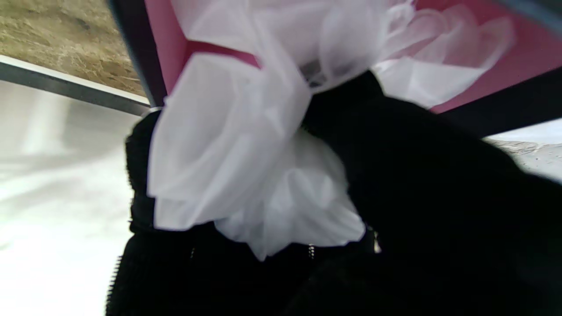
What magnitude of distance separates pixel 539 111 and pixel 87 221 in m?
0.397

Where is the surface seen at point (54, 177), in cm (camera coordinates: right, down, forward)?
(-25.9, 2.5, 28.1)

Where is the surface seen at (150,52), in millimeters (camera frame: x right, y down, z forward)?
(-42, -36, 82)

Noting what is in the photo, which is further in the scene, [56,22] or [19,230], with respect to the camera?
[19,230]

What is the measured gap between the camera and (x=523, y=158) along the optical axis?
34.7 centimetres

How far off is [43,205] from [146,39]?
314 millimetres

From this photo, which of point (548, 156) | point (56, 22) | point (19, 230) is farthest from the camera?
point (548, 156)

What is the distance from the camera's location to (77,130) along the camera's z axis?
0.971 feet

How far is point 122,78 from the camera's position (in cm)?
24.7

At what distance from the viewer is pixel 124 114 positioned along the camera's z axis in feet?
1.067

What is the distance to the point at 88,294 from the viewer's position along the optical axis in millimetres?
287

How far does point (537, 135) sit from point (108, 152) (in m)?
0.516

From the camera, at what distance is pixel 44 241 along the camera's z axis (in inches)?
10.67

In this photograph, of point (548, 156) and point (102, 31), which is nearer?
point (102, 31)

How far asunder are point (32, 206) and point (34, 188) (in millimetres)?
20

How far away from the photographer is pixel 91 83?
0.872 ft

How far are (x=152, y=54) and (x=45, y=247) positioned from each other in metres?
0.320

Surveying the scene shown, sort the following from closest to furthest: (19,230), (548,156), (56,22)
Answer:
(56,22), (19,230), (548,156)

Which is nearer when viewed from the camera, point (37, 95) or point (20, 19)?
point (20, 19)

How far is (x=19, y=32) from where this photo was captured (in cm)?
18.8

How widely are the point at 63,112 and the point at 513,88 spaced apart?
398mm

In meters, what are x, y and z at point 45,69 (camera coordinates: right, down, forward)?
(-0.234, -0.090, 0.242)

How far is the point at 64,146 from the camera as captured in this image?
0.288 m
